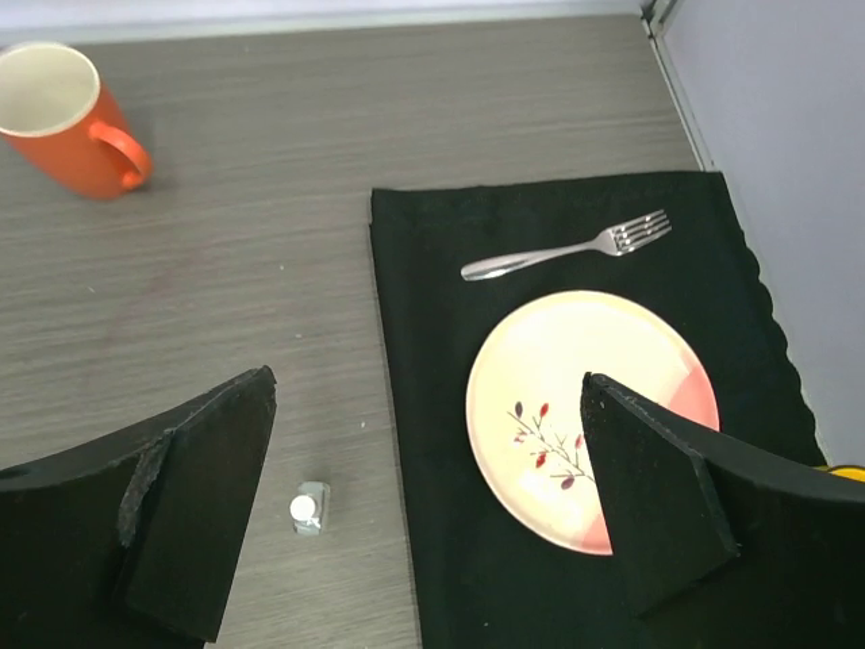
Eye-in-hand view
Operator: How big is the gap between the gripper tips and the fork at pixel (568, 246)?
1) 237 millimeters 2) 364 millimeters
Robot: 2)
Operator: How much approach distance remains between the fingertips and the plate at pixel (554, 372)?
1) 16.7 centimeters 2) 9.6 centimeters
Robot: 1)
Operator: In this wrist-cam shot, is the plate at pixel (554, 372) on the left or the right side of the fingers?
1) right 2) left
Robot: 1)
